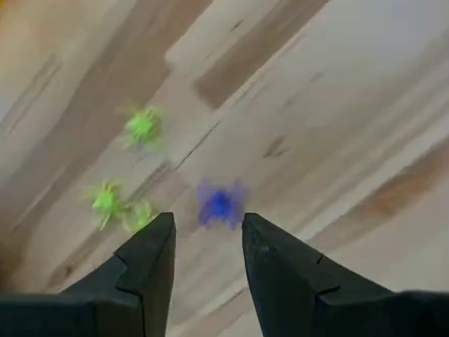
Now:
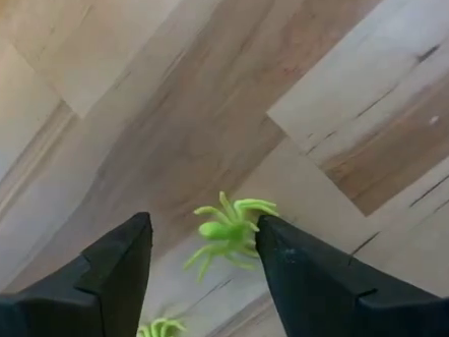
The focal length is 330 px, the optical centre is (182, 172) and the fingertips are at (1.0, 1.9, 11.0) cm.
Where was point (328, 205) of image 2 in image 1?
[194, 108]
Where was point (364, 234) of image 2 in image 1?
[211, 123]
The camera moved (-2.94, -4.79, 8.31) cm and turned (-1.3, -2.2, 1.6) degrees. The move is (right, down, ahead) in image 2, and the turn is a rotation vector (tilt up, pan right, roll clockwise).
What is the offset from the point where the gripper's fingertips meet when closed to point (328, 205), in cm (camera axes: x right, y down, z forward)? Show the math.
In image 1: (194, 108)
Lens distortion: small
Without the rotation = (194, 108) rotated by (1.3, 2.2, -1.6) degrees = (205, 100)
Disparity in x = 205 - 328 = -123 px
Pixels from centre = 205 - 182 = 23 px
Depth = (focal length × move right - pixels from centre × move ahead) / disparity = (330 × (-2.94) - 23 × 8.31) / (-123) = (-970.2 - 191.13) / (-123) = -1161.33 / (-123) = 9.4 cm
Right of the camera = (x - centre x) × depth / focal length = (328 - 182) × 9.4 / 330 = 4.2 cm
Down from the camera = (y - centre y) × depth / focal length = (205 - 172) × 9.4 / 330 = 0.9 cm
Offset = (right, down, depth) - fingertips = (4.2, 0.9, 9.4) - (1.0, 1.9, 11.0) = (3.2, -1.0, -1.6) cm
Between the fingers? maybe
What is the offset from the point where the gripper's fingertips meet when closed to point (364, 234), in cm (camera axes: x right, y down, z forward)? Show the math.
In image 1: (211, 123)
Lens distortion: small
Without the rotation = (211, 123) rotated by (1.3, 2.2, -1.6) degrees = (222, 114)
Disparity in x = 222 - 364 = -142 px
Pixels from centre = 222 - 182 = 40 px
Depth = (focal length × move right - pixels from centre × move ahead) / disparity = (330 × (-2.94) - 40 × 8.31) / (-142) = (-970.2 - 332.4) / (-142) = -1302.6 / (-142) = 9.2 cm
Right of the camera = (x - centre x) × depth / focal length = (364 - 182) × 9.2 / 330 = 5.1 cm
Down from the camera = (y - centre y) × depth / focal length = (234 - 172) × 9.2 / 330 = 1.7 cm
Offset = (right, down, depth) - fingertips = (5.1, 1.7, 9.2) - (1.0, 1.9, 11.0) = (4.1, -0.2, -1.8) cm
Between the fingers? maybe
